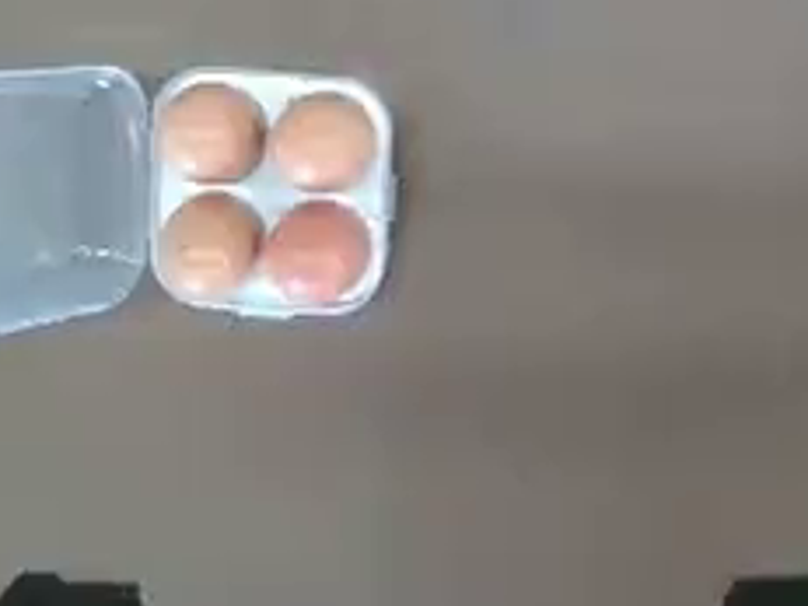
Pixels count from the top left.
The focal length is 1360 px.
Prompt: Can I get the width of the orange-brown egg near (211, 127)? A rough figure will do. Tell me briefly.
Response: The breadth of the orange-brown egg near (211, 127) is about 4 cm.

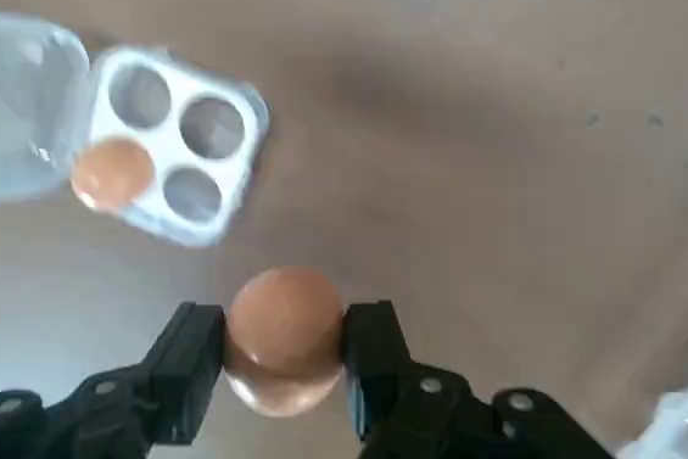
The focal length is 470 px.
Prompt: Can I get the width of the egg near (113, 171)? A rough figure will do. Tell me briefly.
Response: The breadth of the egg near (113, 171) is about 5 cm.

